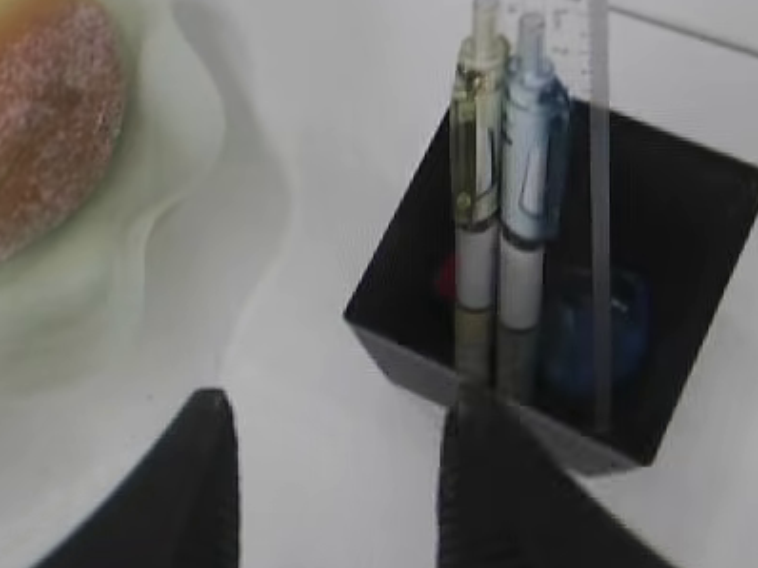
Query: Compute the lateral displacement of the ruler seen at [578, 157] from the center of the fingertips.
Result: Right 6.2 centimetres
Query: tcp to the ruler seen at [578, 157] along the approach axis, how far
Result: 11.1 centimetres
